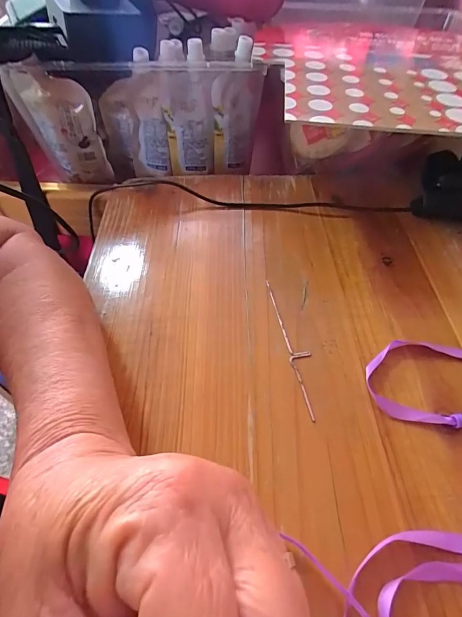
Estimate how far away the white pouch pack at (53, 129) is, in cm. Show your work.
Opposite edges: (26, 61), (104, 184)
True size ≈ 17.0 cm
Size in the image = √((104 - 26)² + (184 - 61)²) = 146 px
Focal length ≈ 360 px
Depth = focal length × true size / size in the image = 360 × 17.0 / 146 = 41.9 cm
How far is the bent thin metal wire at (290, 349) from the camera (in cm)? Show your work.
Opposite edges: (271, 288), (311, 421)
True size ≈ 10.4 cm
Size in the image = √((311 - 271)² + (421 - 288)²) = 139 px
Depth = focal length × true size / size in the image = 360 × 10.4 / 139 = 26.9 cm
